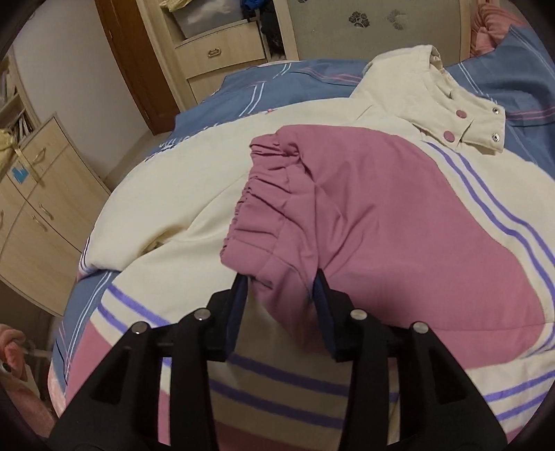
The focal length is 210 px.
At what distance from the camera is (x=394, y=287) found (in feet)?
0.325

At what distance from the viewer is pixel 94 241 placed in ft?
0.640

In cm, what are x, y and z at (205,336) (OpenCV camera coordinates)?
(-2.7, 4.3, 6.8)

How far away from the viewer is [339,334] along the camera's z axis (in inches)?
2.70

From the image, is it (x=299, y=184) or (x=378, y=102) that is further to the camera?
(x=378, y=102)

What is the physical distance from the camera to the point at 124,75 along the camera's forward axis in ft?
3.702

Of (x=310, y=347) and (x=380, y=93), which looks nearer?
(x=310, y=347)

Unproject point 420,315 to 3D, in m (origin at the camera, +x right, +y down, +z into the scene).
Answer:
(0.077, 0.051, 0.088)

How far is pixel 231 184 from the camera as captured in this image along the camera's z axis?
6.86 inches

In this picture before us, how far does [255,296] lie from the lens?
0.395 ft

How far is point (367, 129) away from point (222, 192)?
133 millimetres

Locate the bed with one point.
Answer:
(215, 97)

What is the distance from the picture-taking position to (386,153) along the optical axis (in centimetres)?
14.1

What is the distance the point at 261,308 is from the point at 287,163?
94 mm

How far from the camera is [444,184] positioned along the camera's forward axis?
0.124 meters

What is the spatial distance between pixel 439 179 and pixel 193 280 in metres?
0.194

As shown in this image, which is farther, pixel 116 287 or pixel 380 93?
pixel 380 93

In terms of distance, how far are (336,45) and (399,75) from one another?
62.6cm

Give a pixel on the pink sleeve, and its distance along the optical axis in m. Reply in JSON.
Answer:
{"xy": [364, 208], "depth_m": 0.125}
